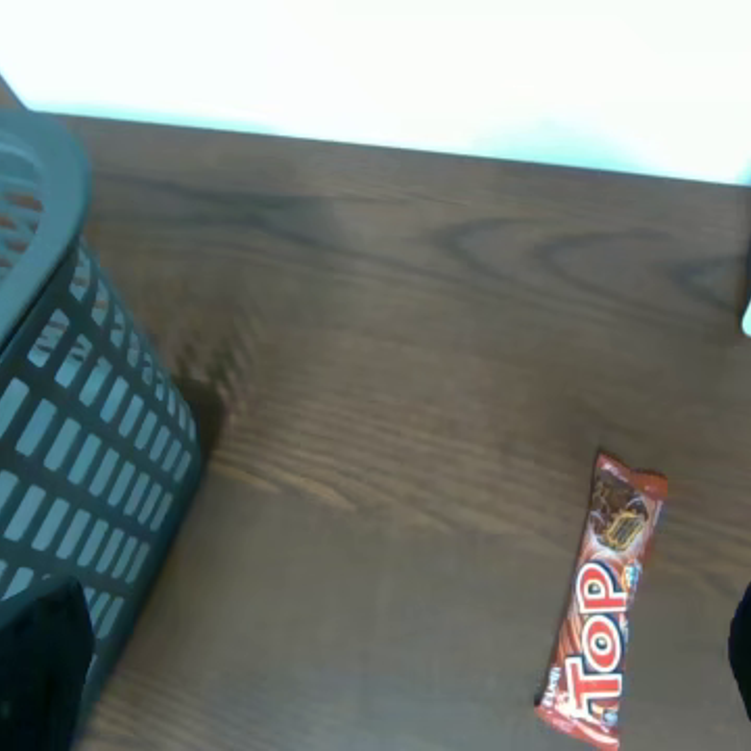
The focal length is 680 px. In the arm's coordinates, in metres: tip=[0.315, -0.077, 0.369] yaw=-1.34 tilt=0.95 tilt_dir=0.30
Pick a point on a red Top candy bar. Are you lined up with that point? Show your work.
Red Top candy bar: at (583, 687)
Spot straight below the gripper: (459, 710)
Offset right in the picture ~ 0.076 m
Offset up in the picture ~ 0.012 m
Picture right, in the arm's axes = (cos(yaw), sin(yaw)) = (cos(-1.34), sin(-1.34)) = (0.229, -0.973)
Picture up, in the arm's axes = (-sin(yaw), cos(yaw)) = (0.973, 0.229)
Move = offset right * picture right + offset up * picture up = 0.076 * (0.229, -0.973) + 0.012 * (0.973, 0.229) = (0.029, -0.071) m
Target = tip + move = (0.315, -0.077) + (0.029, -0.071) = (0.344, -0.148) m
Length of the move = sqrt(0.029**2 + (-0.071)**2) = 0.077 m
Lined up (within 0.02 m)? 0.077 >= 0.02, so no
